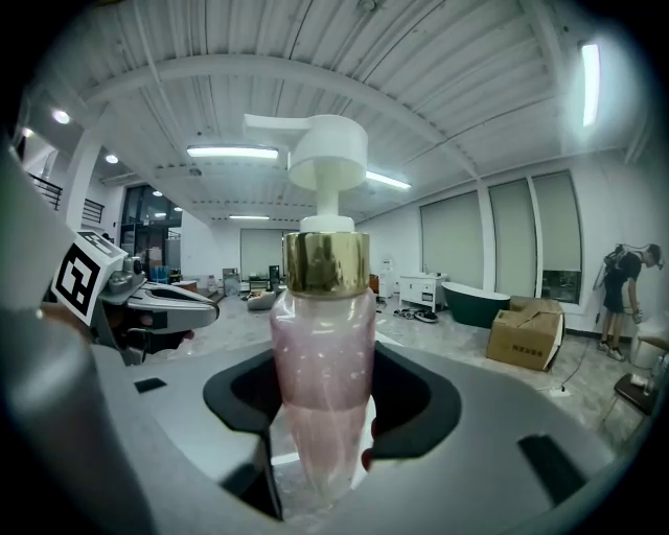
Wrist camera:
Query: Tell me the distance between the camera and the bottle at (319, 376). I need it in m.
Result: 0.08
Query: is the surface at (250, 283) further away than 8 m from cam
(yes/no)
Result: No.
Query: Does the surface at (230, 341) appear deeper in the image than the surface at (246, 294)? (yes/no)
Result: No.
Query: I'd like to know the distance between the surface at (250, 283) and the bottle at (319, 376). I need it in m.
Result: 6.60
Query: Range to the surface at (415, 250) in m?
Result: 3.98
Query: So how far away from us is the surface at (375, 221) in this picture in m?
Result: 5.34
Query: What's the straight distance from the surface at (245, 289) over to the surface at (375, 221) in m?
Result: 5.62
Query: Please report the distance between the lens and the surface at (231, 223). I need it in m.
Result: 5.58
